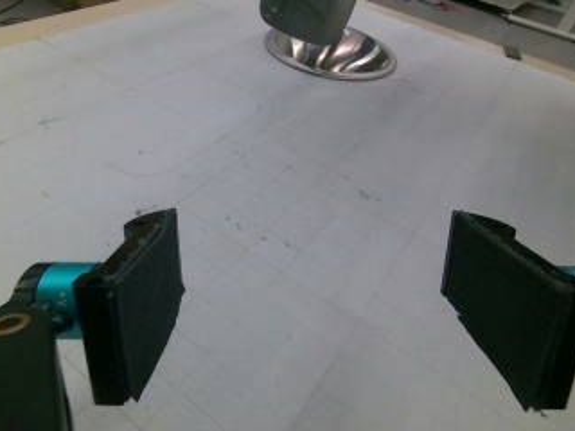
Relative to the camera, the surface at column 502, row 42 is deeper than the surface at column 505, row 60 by 205.5 cm.
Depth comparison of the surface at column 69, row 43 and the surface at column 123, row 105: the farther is the surface at column 69, row 43.
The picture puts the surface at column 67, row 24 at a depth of 39.5 cm.
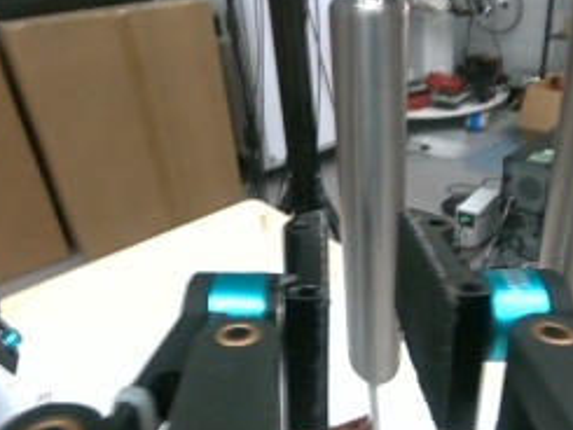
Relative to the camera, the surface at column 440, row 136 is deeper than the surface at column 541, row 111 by 38.1 cm.
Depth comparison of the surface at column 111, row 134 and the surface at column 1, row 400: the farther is the surface at column 111, row 134.
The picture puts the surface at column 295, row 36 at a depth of 149.5 cm.
